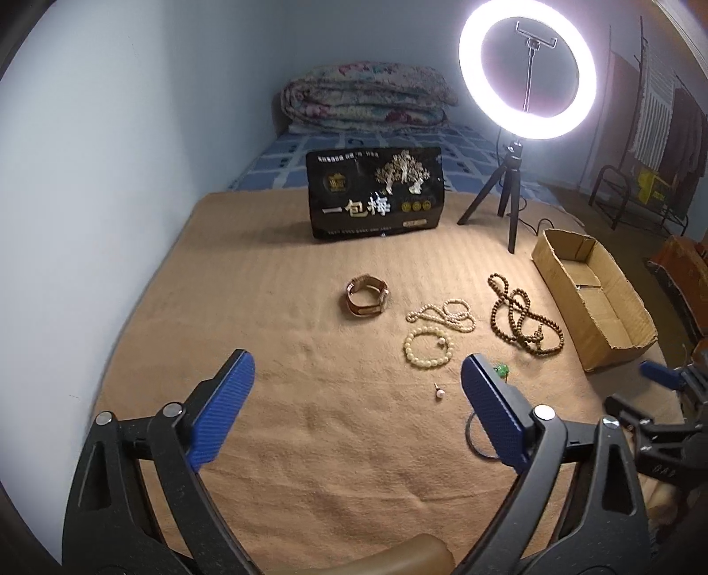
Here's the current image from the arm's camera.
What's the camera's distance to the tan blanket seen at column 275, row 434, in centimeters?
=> That's 23.6 cm.
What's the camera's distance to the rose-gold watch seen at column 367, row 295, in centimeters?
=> That's 37.3 cm.
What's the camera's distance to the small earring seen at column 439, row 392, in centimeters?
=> That's 26.6 cm.
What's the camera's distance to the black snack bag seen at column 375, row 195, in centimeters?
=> That's 43.1 cm.
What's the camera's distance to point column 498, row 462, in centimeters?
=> That's 20.4 cm.
